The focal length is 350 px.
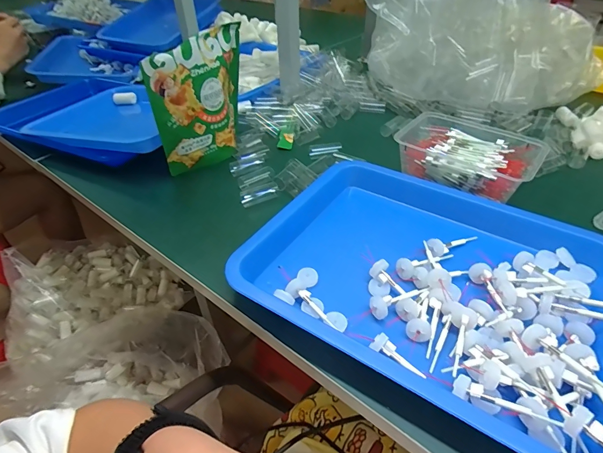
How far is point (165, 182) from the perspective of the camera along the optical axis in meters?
0.522

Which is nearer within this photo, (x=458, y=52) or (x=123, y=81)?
(x=458, y=52)

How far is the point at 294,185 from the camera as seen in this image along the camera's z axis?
1.602 ft

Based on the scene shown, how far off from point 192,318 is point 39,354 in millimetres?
401

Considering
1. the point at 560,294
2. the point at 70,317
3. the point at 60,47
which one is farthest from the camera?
the point at 60,47

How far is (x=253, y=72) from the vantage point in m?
0.774

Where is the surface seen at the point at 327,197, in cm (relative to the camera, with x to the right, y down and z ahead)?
(3.2, -3.7, 45.0)

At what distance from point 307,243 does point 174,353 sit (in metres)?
0.406

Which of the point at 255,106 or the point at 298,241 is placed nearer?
the point at 298,241

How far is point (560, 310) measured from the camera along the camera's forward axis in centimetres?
31.3

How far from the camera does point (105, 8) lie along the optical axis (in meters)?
1.028

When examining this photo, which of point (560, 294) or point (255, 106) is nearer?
point (560, 294)

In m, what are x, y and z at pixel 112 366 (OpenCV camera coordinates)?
(-0.368, 0.272, 0.689)

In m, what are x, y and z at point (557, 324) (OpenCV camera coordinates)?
(0.220, 0.084, 0.304)

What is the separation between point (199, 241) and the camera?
44.0cm

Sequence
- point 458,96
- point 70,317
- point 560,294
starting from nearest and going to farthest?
point 560,294, point 458,96, point 70,317

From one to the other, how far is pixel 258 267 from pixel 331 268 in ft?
0.365

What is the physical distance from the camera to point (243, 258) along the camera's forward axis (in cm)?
35.1

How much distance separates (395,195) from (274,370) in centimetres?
73.7

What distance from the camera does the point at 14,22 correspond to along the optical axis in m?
0.765

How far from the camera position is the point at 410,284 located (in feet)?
1.154

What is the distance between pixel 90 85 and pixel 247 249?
64.5 centimetres

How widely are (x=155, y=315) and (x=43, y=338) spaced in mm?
225
